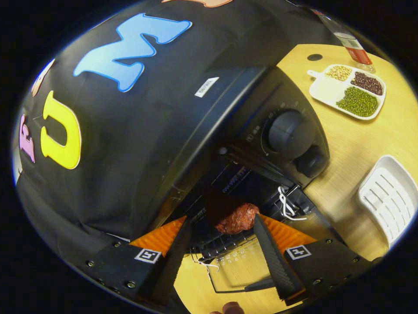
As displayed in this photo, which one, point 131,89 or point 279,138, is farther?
point 131,89

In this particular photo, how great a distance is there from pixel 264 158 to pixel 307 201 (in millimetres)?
105

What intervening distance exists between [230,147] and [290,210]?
0.432 ft

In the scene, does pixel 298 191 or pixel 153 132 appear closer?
pixel 298 191

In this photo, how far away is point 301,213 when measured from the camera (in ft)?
0.446

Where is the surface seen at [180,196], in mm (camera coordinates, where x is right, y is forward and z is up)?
(-23, 102, -34)

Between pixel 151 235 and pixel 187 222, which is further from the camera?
pixel 187 222

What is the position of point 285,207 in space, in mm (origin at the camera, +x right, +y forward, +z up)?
(97, 148, -73)

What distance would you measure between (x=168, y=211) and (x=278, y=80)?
144 mm

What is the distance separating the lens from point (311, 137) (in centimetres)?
8.1

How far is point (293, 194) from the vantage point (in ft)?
0.495

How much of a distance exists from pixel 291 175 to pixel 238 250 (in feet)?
0.753

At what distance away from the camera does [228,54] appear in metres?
0.306

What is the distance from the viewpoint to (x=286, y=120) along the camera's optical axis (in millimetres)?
77

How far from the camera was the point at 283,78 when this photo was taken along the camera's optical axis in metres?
0.067

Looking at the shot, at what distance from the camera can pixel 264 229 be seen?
99 mm

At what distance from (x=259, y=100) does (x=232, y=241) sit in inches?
9.23

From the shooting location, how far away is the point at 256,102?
0.072 metres

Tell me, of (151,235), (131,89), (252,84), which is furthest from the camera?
(131,89)

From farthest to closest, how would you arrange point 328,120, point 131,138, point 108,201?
point 108,201 > point 131,138 > point 328,120

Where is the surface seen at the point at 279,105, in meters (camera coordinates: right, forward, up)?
(0.046, 0.077, 0.039)

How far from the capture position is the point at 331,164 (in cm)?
15.1
